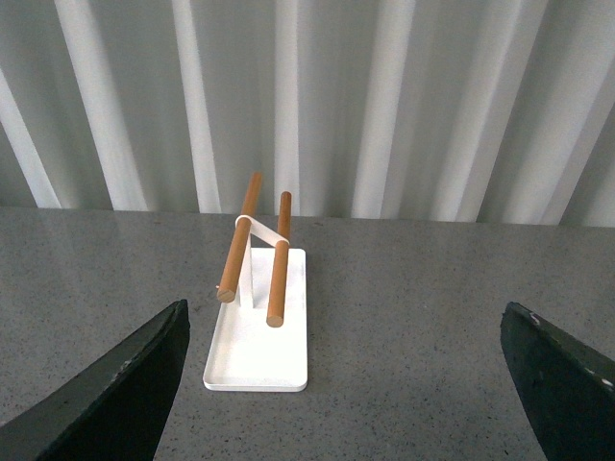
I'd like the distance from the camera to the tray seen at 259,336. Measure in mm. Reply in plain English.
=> Looking through the camera, the tray seen at 259,336 is about 452 mm away.
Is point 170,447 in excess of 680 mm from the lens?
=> no
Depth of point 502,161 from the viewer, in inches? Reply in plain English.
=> The range from the camera to point 502,161 is 27.2 in.
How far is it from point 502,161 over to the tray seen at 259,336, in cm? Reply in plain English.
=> The distance from point 502,161 to the tray seen at 259,336 is 53.6 cm.
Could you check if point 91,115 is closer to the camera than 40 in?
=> yes
